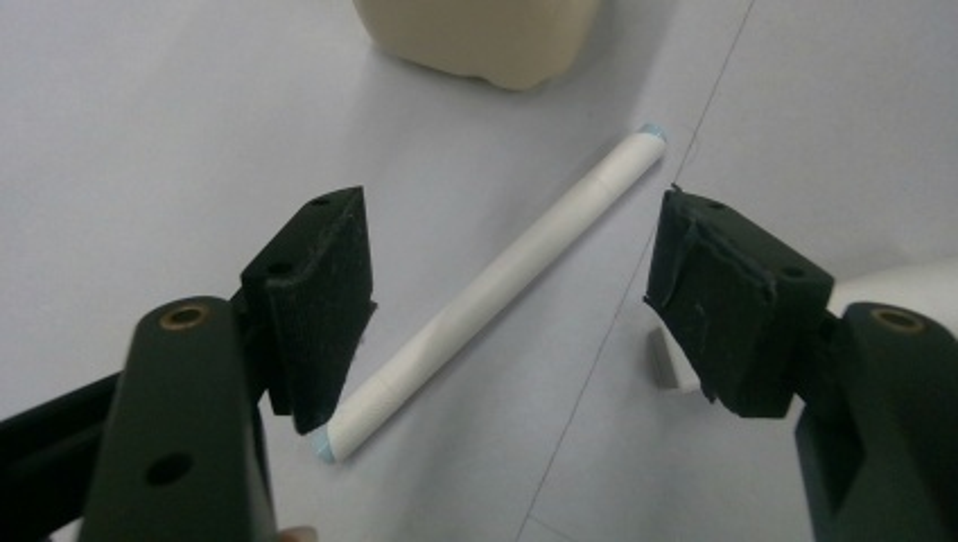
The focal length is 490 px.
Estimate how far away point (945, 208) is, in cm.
15.5
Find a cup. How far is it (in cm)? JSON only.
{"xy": [480, 39], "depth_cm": 15.3}
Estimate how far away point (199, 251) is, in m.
0.17
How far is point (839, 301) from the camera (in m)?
0.13
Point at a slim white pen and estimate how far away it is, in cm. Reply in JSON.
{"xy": [498, 290], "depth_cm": 15.1}
